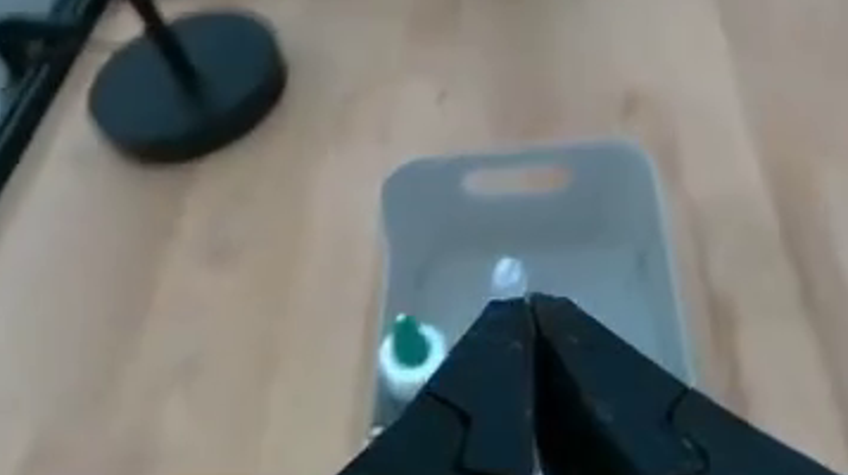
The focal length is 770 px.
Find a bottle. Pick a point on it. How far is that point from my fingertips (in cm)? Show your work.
Where the fingertips would meet: at (521, 315), depth ≈ 11.0 cm
Bottle: at (409, 355), depth ≈ 30.2 cm
Ahead = object depth − fingertip depth = 30.2 − 11.0 = 19.2 cm
Right of the fingertips ≈ -2.6 cm
Down from the fingertips ≈ 4.9 cm
Distance = √(ahead² + right² + down²) = √(19.2² + (-2.6)² + 4.9²) = 20.0 cm
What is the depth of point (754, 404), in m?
0.370
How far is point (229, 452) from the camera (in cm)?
40.2
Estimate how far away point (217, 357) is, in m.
0.444
